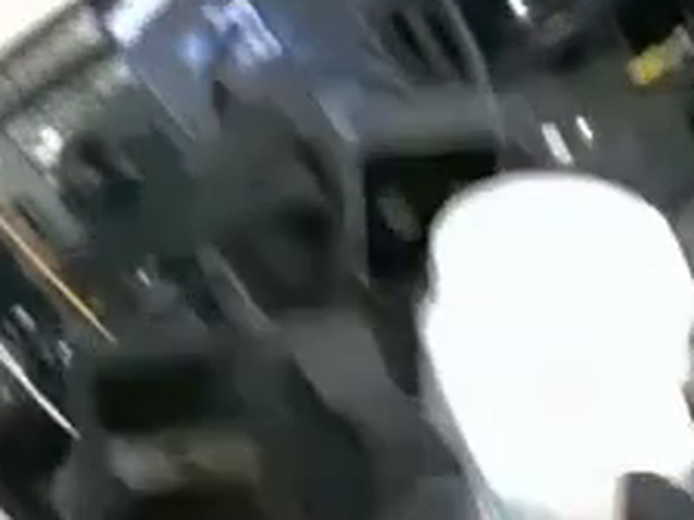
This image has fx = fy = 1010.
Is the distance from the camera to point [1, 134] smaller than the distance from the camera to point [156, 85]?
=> No.
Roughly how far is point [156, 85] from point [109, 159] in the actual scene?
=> ~2.19 m.
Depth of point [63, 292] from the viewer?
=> ~3.51 m.
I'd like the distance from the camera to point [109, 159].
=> ~3.47 m.
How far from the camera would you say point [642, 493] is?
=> ~0.09 m.
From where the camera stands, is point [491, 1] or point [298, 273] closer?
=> Point [298, 273].
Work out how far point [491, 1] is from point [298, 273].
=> ~3.44 m.
